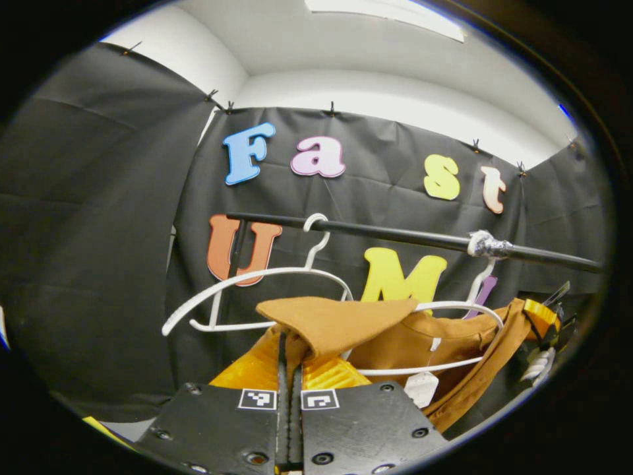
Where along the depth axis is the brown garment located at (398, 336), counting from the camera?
Approximately 171 mm.
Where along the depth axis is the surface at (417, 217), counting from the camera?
Approximately 742 mm.
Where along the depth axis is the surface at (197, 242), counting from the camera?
Approximately 791 mm.
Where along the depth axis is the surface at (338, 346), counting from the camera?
Approximately 103 mm.
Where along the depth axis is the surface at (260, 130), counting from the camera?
Approximately 851 mm.
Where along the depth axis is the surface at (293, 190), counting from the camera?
Approximately 817 mm.
